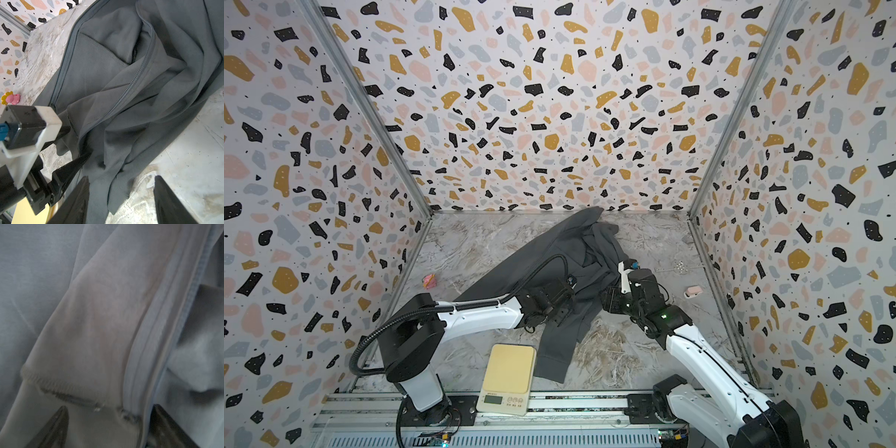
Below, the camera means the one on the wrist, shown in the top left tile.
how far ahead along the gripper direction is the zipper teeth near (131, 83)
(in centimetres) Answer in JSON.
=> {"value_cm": 9.3}
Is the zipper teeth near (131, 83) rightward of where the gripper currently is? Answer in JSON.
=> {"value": true}
